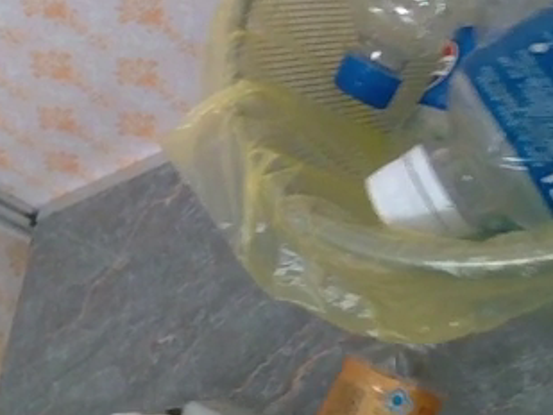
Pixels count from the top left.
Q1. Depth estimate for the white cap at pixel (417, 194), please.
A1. roughly 21.0 centimetres

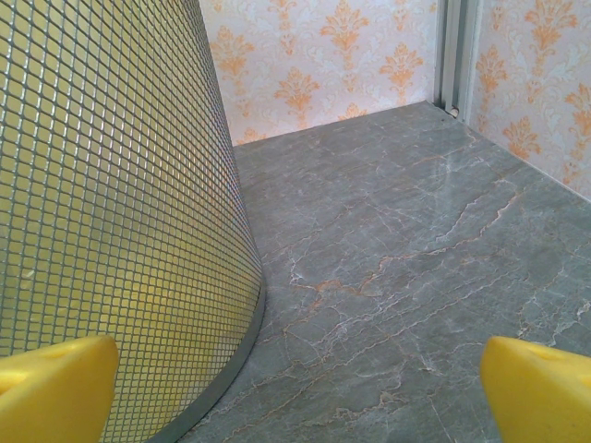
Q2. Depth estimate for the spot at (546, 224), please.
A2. roughly 25.4 centimetres

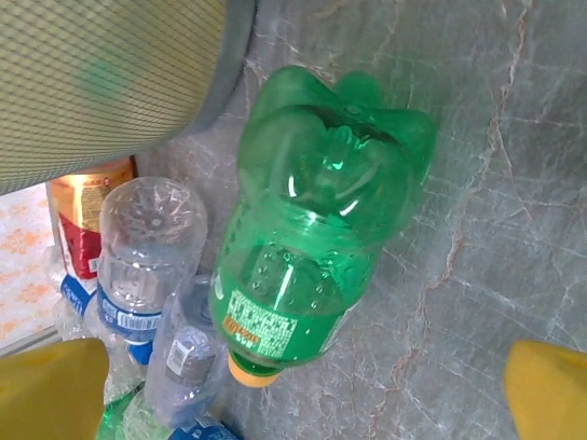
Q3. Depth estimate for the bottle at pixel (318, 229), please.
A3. roughly 11.9 centimetres

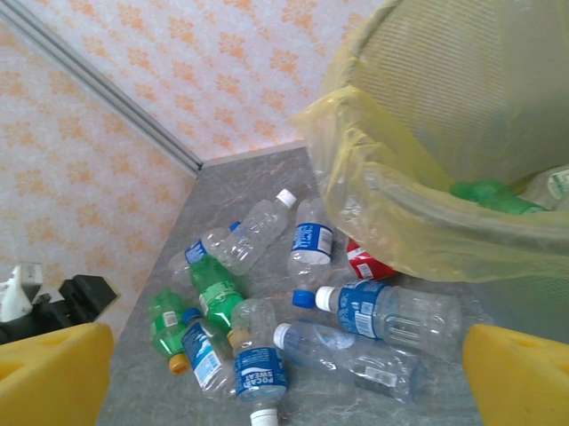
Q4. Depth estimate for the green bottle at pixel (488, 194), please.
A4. roughly 29.9 centimetres

